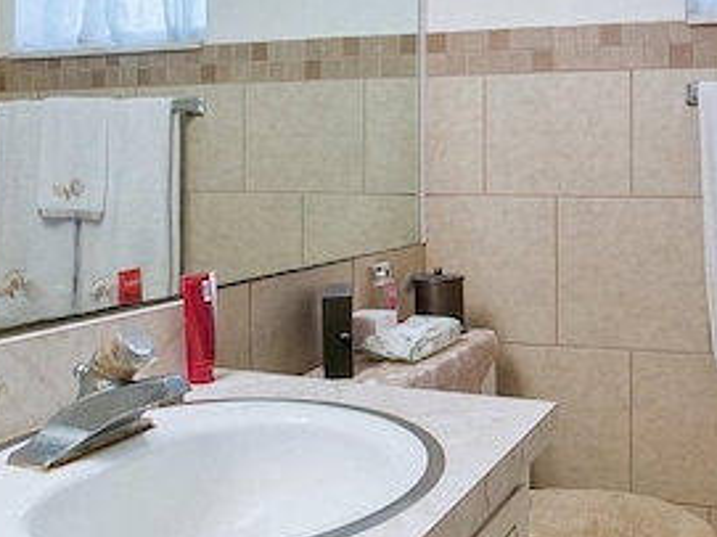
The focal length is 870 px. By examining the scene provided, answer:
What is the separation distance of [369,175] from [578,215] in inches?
18.8

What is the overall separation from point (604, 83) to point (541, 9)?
0.23 metres

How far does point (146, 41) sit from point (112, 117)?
5.7 inches

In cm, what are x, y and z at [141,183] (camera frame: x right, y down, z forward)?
(-30, -12, 128)

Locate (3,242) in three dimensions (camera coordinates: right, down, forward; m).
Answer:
(-0.39, -0.04, 1.05)

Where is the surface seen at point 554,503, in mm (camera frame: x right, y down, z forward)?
(380, 448, 1678)

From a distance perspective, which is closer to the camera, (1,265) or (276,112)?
(1,265)

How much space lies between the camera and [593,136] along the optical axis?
1.86 metres

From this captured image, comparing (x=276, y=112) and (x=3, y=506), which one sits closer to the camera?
(x=3, y=506)

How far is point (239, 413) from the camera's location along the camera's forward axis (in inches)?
43.2

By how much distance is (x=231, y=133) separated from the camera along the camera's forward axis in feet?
4.87

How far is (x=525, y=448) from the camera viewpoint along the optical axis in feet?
3.20

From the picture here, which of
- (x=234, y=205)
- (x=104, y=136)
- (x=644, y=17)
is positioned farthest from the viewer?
(x=644, y=17)

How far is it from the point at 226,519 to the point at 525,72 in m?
1.25

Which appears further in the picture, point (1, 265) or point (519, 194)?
point (519, 194)

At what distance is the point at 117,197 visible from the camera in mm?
1231

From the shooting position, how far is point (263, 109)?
61.7 inches

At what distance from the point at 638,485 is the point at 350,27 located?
1.19m

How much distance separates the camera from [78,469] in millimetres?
923

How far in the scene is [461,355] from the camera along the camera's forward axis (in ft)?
5.66

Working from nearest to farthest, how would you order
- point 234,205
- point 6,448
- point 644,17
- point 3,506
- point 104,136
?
point 3,506 < point 6,448 < point 104,136 < point 234,205 < point 644,17

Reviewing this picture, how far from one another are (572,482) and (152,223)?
1184 mm

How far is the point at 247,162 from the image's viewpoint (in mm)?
1521
